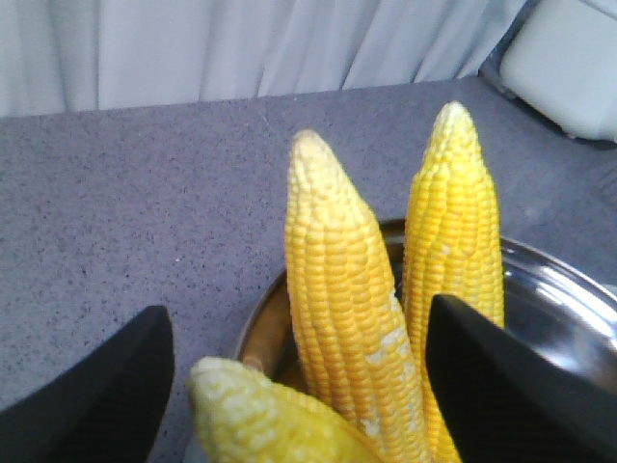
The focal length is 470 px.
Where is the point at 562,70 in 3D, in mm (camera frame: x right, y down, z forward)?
(359, -193, 661)

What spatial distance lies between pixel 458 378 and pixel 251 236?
0.319 m

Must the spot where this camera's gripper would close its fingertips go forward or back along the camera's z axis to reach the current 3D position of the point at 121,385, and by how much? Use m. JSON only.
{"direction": "back", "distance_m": 0.032}

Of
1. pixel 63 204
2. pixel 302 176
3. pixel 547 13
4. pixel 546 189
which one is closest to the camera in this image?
pixel 302 176

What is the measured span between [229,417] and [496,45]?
0.762 metres

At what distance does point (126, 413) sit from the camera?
0.091m

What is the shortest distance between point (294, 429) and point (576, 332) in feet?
0.734

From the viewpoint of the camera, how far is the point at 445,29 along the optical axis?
66.2 centimetres

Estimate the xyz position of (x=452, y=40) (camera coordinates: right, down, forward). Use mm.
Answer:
(216, -243, 682)

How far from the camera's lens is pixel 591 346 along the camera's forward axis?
26.4cm

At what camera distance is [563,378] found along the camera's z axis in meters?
0.081

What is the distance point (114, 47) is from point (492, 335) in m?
0.438

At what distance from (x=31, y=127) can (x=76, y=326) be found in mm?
215

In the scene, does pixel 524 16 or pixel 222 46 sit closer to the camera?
pixel 222 46

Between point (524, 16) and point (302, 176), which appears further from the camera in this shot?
point (524, 16)

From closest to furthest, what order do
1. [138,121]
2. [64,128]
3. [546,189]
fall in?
[64,128], [138,121], [546,189]

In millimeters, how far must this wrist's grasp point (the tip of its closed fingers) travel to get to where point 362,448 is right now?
40

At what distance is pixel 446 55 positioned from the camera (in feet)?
2.312

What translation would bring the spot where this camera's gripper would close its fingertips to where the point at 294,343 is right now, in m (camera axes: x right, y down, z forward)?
(-0.003, 0.026, 0.083)

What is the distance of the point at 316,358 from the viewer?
0.191 metres

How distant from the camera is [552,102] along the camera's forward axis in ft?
2.239

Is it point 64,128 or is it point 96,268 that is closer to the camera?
point 96,268

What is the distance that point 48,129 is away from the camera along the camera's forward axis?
0.440 meters

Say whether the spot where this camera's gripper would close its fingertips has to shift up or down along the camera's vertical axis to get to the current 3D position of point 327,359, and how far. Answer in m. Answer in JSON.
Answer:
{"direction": "down", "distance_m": 0.028}

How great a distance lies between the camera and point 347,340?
184mm

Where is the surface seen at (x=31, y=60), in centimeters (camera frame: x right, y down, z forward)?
(-22.8, -12.9, 40.8)

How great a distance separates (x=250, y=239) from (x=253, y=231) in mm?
10
